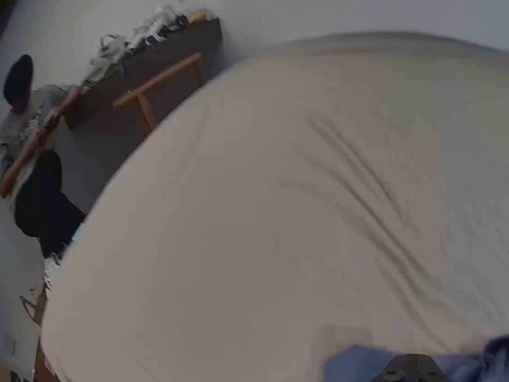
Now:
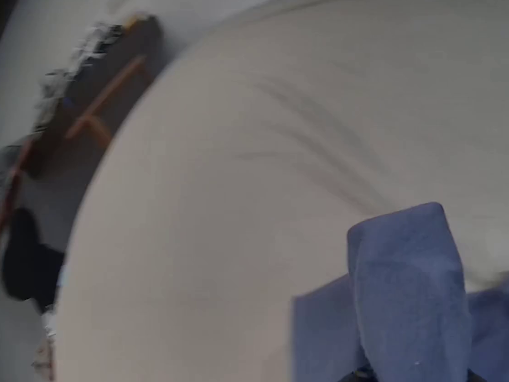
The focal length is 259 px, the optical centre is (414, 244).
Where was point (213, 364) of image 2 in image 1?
[221, 362]
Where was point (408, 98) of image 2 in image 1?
[447, 156]
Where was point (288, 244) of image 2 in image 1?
[320, 268]
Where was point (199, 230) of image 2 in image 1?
[235, 236]
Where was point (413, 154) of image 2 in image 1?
[446, 208]
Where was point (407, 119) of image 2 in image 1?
[444, 175]
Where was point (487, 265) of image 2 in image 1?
[500, 318]
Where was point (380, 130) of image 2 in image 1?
[419, 181]
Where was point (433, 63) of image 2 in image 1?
[473, 125]
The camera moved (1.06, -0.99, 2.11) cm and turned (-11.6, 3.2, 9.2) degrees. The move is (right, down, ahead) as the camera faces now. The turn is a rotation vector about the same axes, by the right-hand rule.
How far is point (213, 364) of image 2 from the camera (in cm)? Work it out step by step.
Match in image 1: (221, 362)
Lens distortion: too large to triangulate
Estimated depth ≈ 17.6 cm
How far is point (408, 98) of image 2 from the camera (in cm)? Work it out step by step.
Match in image 1: (447, 156)
Lens distortion: too large to triangulate
Estimated depth ≈ 31.7 cm
